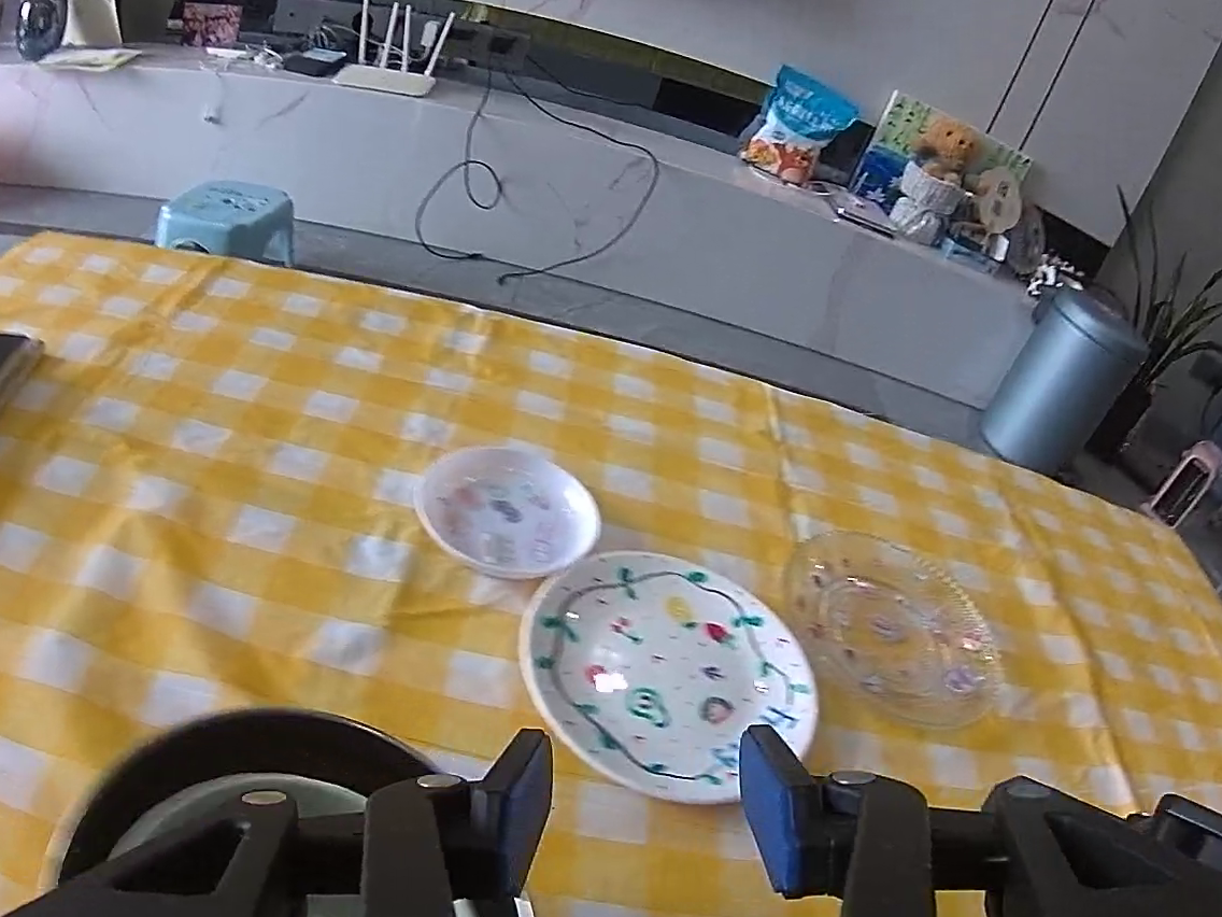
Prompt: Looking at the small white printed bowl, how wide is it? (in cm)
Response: 9.5 centimetres

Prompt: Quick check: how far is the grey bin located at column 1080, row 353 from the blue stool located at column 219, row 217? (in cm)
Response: 163.2 centimetres

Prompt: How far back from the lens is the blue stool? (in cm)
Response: 107.6 centimetres

